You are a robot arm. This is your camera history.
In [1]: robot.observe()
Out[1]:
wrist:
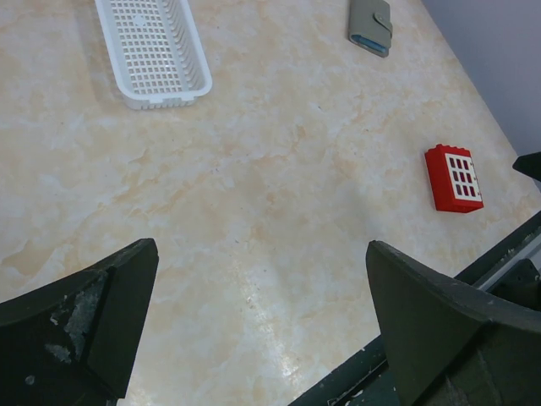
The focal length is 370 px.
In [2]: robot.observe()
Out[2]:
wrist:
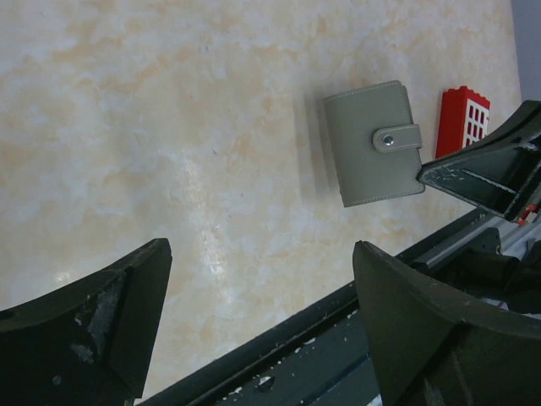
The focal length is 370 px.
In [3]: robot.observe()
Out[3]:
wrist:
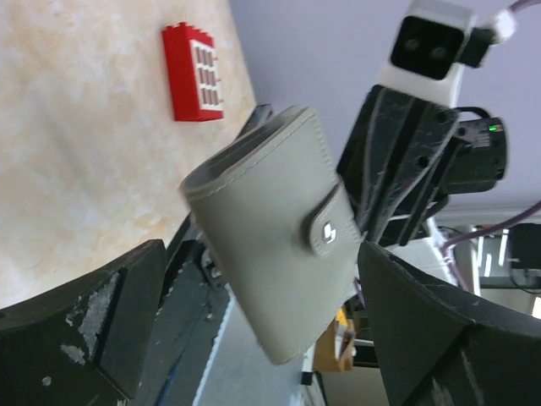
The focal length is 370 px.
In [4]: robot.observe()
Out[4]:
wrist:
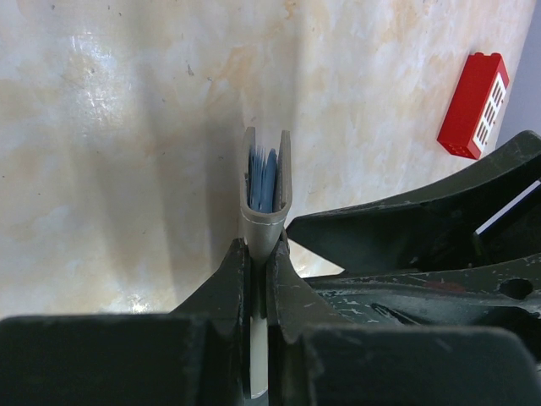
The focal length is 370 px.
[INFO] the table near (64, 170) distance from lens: 0.13m.
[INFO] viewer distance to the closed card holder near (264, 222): 0.11m.
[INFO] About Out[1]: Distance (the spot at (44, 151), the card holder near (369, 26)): 0.52m.
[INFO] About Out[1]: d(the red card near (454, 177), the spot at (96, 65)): 0.51m.
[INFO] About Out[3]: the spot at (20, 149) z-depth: 0.23m.
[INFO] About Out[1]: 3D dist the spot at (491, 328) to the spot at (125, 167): 0.38m.
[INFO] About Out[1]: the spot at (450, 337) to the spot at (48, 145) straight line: 0.40m.
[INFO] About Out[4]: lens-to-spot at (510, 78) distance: 0.55m.
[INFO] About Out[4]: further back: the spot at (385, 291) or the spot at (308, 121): The spot at (308, 121).
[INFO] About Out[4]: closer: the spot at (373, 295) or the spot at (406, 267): The spot at (373, 295).
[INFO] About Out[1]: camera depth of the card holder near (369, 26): 0.61m.
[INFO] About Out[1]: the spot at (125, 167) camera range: 0.39m.
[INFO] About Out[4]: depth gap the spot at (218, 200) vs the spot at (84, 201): 0.05m.
